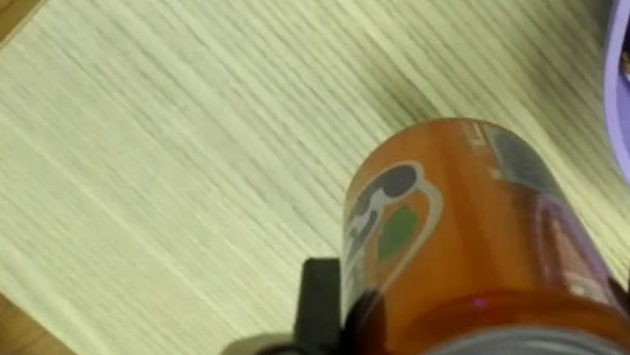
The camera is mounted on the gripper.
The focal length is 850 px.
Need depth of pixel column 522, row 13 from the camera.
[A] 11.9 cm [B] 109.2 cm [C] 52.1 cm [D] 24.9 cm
[D] 24.9 cm
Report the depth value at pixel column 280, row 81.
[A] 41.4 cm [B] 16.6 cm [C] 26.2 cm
[C] 26.2 cm
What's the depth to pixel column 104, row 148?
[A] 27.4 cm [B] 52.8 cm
[A] 27.4 cm
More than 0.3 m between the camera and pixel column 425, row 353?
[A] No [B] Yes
[A] No
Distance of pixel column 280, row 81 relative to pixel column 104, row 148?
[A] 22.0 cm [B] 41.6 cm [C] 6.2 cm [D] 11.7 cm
[C] 6.2 cm
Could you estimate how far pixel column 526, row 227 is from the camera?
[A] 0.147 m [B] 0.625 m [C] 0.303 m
[A] 0.147 m
